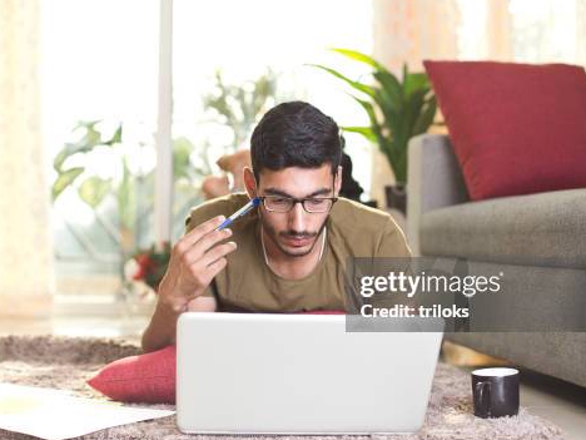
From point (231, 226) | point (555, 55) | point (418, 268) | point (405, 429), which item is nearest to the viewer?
point (405, 429)

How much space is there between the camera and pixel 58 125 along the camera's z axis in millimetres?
4686

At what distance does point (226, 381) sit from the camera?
1640mm

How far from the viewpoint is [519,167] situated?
291 centimetres

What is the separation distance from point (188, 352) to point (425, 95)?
2507 millimetres

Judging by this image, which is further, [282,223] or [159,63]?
[159,63]

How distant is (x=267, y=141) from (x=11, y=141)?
2.95 meters

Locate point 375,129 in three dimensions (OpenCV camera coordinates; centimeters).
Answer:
(31, -35, 391)

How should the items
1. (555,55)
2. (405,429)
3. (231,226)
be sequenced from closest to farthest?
(405,429) < (231,226) < (555,55)

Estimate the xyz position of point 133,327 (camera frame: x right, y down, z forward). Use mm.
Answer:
(-655, 442, 4186)

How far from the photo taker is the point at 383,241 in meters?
2.11

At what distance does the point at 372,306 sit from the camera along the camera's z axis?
6.72ft

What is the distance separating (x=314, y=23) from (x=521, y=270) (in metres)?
2.45

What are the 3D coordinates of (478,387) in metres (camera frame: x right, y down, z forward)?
(0.35, 0.32, 1.96)

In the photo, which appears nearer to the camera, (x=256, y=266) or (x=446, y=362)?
(x=256, y=266)

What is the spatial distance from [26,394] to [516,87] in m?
1.79

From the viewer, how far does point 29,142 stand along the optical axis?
456 centimetres

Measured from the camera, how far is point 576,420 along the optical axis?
2090 mm

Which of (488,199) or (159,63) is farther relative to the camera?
(159,63)

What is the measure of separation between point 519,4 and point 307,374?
3.24 meters

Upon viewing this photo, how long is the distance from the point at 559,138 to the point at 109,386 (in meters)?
1.54

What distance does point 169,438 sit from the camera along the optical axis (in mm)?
1719

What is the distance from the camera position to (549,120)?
3.01 m
